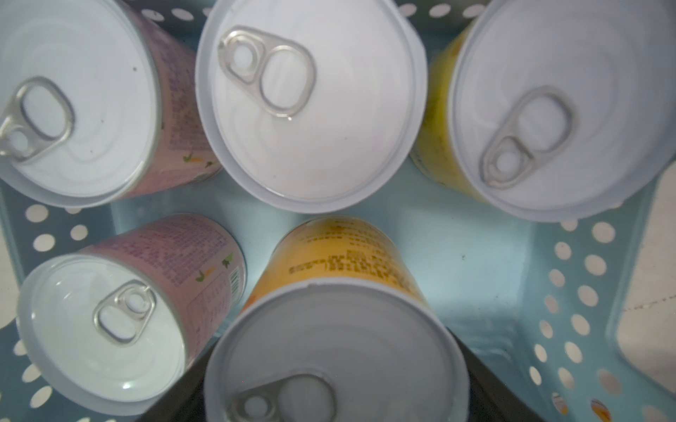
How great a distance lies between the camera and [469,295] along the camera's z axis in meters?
0.15

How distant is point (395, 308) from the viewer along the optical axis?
2.40 inches

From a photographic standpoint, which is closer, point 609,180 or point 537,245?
point 609,180

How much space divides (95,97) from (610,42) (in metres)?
0.17

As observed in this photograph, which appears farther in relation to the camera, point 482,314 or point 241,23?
point 482,314

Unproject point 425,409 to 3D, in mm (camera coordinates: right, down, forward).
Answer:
(26, 54, 68)

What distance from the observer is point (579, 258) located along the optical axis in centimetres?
11.8

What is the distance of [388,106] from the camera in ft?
0.25

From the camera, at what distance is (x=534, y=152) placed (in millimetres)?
79

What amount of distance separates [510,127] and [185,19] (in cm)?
14.6

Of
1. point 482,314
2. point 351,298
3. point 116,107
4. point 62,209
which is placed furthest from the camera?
point 482,314

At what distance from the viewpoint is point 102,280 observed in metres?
0.10

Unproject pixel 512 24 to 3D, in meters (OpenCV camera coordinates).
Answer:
(0.053, -0.051, 0.071)

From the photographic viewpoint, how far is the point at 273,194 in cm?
8.8

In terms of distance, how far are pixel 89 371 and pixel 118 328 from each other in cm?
2.8

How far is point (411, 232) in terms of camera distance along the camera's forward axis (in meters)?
0.15

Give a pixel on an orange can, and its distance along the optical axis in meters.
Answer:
(329, 347), 0.064 meters

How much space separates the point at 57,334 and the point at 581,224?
9.81 inches
